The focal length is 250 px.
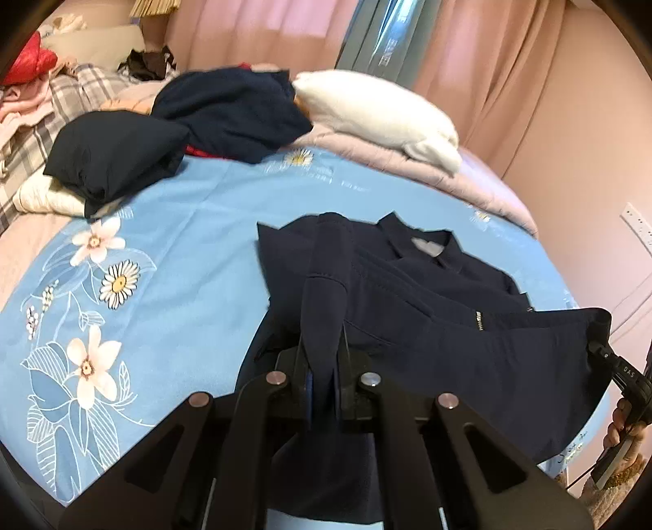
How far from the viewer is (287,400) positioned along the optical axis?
74 mm

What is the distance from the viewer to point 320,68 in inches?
39.83

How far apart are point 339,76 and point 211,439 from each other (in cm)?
83.1

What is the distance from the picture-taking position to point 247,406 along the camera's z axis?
0.212ft

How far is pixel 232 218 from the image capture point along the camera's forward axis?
1.209 feet

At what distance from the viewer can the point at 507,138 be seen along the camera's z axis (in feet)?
3.834

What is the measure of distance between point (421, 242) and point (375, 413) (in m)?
0.416

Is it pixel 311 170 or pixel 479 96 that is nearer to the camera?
pixel 311 170

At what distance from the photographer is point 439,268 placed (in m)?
0.357

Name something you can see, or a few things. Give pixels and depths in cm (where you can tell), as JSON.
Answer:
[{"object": "white pillow", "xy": [379, 114], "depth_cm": 59.3}, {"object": "blue flowered bedsheet", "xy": [183, 253], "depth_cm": 29.4}, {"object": "pink quilt", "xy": [469, 179], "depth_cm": 73.6}, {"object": "red garment", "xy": [29, 61]}, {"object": "dark navy jacket", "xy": [428, 294]}]

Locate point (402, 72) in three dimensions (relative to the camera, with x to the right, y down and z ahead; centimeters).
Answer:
(40.9, -104.6, 100.4)

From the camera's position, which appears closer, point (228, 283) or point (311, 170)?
point (228, 283)

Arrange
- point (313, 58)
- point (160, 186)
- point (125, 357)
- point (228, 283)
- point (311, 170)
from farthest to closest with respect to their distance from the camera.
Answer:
1. point (313, 58)
2. point (311, 170)
3. point (160, 186)
4. point (228, 283)
5. point (125, 357)

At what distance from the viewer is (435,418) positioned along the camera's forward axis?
62 millimetres

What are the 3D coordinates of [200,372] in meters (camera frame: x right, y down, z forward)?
(-0.118, 0.099, 0.200)

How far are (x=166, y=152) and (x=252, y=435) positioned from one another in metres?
0.471

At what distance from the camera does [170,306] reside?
0.236m

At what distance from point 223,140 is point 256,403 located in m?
0.549
